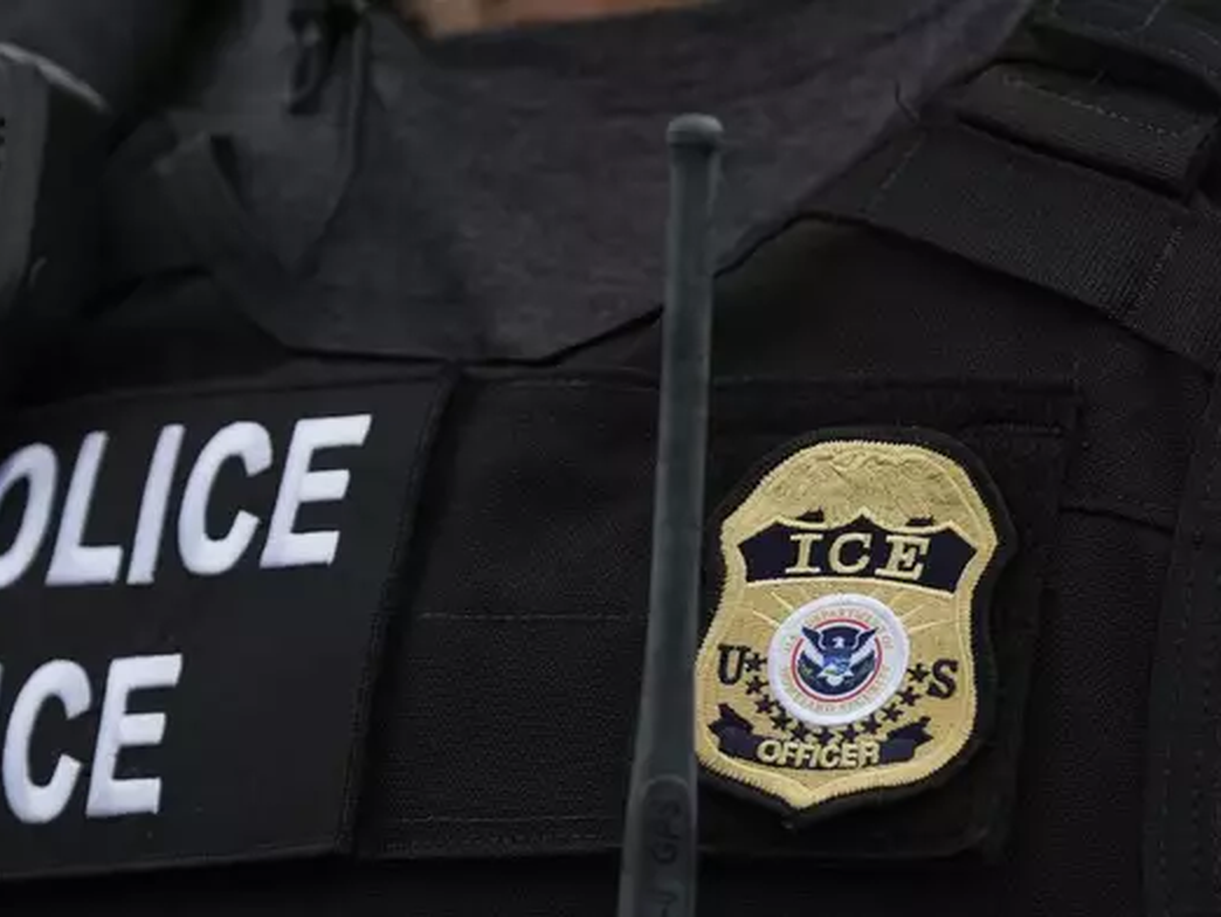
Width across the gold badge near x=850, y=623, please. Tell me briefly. The gold badge near x=850, y=623 measures 61 millimeters across.
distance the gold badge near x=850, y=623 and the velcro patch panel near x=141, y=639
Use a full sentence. The distance from the gold badge near x=850, y=623 to the velcro patch panel near x=141, y=639 is 174 millimeters.
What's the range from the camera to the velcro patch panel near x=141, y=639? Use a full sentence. The velcro patch panel near x=141, y=639 appears at a camera distance of 1030 millimeters.
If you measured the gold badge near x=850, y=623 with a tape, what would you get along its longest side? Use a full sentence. The estimated length of the gold badge near x=850, y=623 is 87 millimeters.
